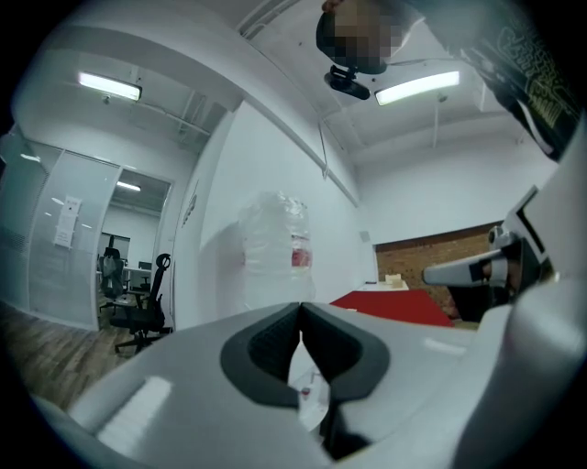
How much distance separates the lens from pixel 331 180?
1563 millimetres

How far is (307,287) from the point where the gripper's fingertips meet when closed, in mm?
350

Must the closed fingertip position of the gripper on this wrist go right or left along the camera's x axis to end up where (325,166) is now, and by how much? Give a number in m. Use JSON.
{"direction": "right", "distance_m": 0.309}

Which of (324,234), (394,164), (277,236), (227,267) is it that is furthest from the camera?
(394,164)

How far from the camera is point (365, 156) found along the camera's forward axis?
2.244 m

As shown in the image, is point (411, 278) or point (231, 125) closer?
point (231, 125)

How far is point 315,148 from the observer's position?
125.6 centimetres

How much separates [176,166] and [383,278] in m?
3.956

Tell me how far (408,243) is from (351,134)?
2052 millimetres

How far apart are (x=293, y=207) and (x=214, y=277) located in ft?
1.275

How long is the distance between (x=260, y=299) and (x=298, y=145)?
1232 millimetres

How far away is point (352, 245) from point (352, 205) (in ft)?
2.421

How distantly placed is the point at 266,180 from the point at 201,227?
440mm

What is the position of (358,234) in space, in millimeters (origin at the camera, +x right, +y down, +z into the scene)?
(985, 8, 2072)

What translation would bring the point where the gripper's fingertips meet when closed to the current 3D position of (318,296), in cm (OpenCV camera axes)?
(16.3, 40.5, 85.4)

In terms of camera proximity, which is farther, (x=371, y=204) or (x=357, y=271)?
(x=371, y=204)

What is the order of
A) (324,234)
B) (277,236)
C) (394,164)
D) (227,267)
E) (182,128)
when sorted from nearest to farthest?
(277,236), (227,267), (324,234), (182,128), (394,164)

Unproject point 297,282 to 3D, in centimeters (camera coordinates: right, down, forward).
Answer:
(0.6, 14.7, 40.9)

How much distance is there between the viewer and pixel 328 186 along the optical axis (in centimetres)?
145.1

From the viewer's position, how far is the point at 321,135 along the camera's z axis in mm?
1474

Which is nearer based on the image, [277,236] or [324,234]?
[277,236]

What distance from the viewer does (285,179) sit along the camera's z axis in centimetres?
88.6

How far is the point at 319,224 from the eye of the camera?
1.139 meters

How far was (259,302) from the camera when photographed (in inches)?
14.90

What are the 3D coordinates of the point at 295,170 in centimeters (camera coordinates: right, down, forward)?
(0.2, -48.6, 99.8)

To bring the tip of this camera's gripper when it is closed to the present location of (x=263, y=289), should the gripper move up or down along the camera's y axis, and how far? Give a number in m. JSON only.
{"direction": "down", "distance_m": 0.104}

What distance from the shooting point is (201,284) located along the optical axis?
0.423 m
